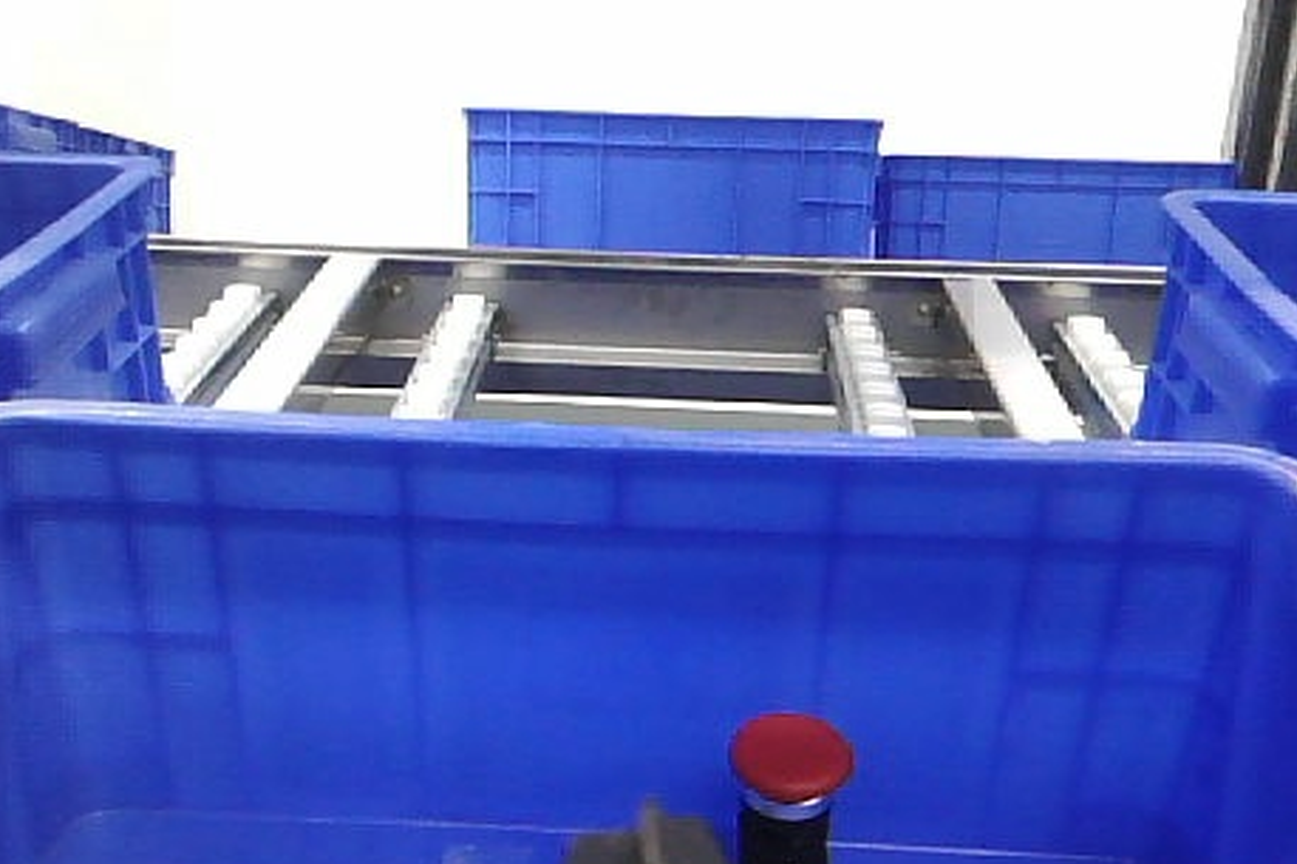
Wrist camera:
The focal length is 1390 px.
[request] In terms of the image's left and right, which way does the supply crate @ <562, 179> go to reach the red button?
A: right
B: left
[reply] A: right
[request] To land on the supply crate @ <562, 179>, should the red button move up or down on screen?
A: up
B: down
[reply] A: up
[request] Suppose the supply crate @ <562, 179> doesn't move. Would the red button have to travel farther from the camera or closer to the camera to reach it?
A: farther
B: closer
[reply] A: farther
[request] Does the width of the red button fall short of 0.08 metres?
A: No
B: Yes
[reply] B: Yes
